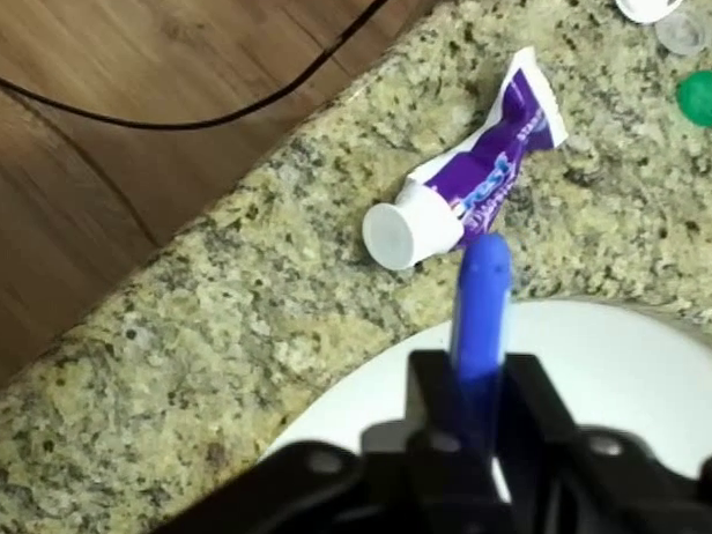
distance from camera to the spot at pixel (382, 121) (millimetres)? Tell me briefly. About 419 mm from the camera.
Tell me the distance between the camera and the spot at pixel (308, 223). Report lengths in millimetres. Tell me briefly. Approximately 395 mm.
Let me check the distance from the spot at pixel (135, 62) to the spot at pixel (206, 392). Report lengths in millimetres. Tell me briefly. About 1030 mm apart.
